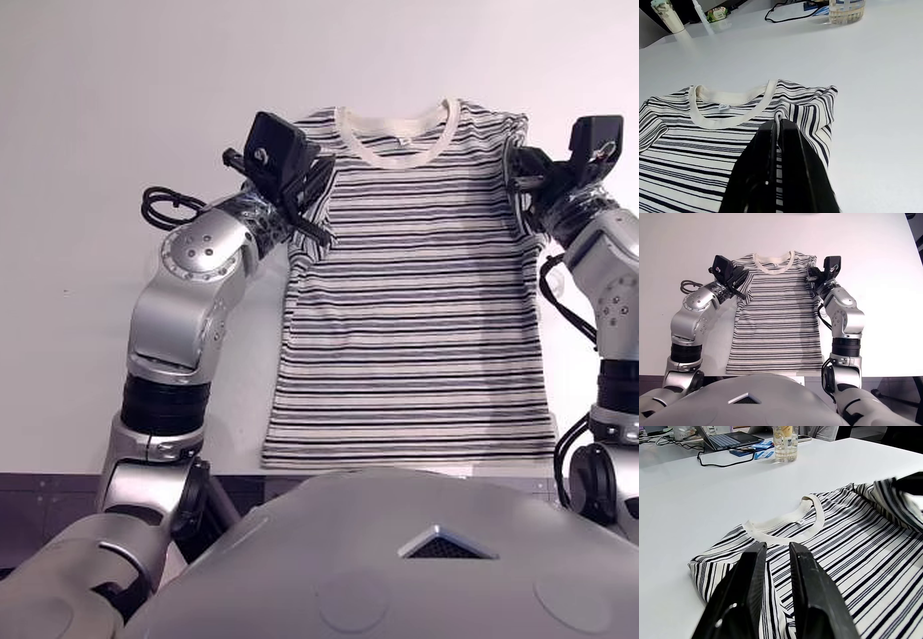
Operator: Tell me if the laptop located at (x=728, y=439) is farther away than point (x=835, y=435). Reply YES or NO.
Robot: NO
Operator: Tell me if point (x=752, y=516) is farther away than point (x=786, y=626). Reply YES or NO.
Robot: YES
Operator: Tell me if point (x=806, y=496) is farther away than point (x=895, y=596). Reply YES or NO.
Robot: YES
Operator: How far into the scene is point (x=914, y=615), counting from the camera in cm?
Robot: approximately 14.3 centimeters
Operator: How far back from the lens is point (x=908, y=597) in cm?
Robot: approximately 15.5 centimeters
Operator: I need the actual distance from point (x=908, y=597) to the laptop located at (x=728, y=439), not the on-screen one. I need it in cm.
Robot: approximately 89.8 centimeters
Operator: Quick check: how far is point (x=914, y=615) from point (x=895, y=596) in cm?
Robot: approximately 2.4 centimeters
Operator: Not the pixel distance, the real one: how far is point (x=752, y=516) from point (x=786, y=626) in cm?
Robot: approximately 20.2 centimeters
